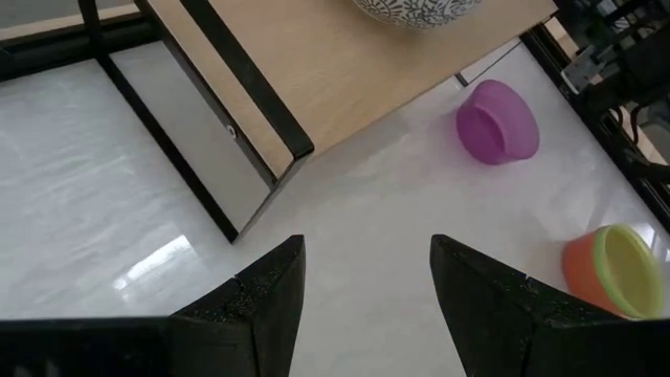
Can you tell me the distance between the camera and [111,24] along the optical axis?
29.0cm

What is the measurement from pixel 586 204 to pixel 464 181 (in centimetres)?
27.4

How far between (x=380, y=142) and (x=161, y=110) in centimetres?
23.5

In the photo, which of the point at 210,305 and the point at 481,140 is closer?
the point at 210,305

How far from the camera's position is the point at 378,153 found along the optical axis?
0.40 m

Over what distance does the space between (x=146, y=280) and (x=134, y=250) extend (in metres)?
0.02

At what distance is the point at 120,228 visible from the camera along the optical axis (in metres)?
0.26

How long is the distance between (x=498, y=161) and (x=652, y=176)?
0.41 m

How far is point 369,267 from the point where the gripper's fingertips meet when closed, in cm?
24.1

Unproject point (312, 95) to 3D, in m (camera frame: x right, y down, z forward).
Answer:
(-0.014, -0.054, 0.190)

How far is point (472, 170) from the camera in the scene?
46.5cm

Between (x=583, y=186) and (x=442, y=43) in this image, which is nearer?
(x=442, y=43)

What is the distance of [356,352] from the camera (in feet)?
1.01

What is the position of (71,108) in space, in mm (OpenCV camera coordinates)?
(-214, -68, 270)

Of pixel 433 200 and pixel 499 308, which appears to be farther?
pixel 433 200

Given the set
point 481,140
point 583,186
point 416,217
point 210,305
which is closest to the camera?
point 210,305

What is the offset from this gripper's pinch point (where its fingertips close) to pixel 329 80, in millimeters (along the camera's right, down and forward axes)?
(-15, -85, 90)

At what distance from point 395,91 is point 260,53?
8.8 cm

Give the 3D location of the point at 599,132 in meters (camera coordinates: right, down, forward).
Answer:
(0.505, -0.116, 0.649)

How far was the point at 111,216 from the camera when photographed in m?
0.26

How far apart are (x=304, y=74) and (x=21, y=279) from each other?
0.23m

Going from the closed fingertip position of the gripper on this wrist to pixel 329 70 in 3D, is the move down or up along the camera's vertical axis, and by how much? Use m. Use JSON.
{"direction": "up", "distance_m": 0.091}

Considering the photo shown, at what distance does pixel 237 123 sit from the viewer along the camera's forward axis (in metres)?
0.17

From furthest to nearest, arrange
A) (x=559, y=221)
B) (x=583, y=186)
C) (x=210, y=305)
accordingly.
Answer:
(x=583, y=186), (x=559, y=221), (x=210, y=305)

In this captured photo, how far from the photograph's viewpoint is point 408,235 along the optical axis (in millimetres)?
380

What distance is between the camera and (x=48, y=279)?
229 millimetres

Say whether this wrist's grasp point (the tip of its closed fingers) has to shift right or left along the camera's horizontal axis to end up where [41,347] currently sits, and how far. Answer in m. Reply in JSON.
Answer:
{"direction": "left", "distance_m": 0.041}
